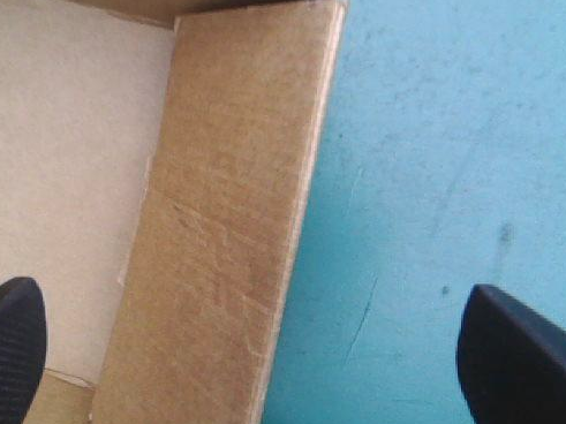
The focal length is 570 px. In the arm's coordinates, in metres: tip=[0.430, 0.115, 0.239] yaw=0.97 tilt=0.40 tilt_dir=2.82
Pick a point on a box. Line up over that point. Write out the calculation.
Box: at (104, 95)
Spot straight below the gripper: (269, 284)
Error right in the picture ~ -0.090 m
Error up in the picture ~ 0.072 m
Picture right, in the arm's axes = (cos(yaw), sin(yaw)) = (cos(0.97), sin(0.97)) = (0.565, 0.825)
Picture up, in the arm's axes = (-sin(yaw), cos(yaw)) = (-0.825, 0.565)
Move = error right * picture right + error up * picture up = -0.090 * (0.565, 0.825) + 0.072 * (-0.825, 0.565) = (-0.110, -0.034) m
New position = tip + move = (0.430, 0.115) + (-0.110, -0.034) = (0.320, 0.081) m
Distance to move = sqrt((-0.110)**2 + (-0.034)**2) = 0.115 m
Lined up to begin with (within 0.02 m)? 0.115 >= 0.02, so no
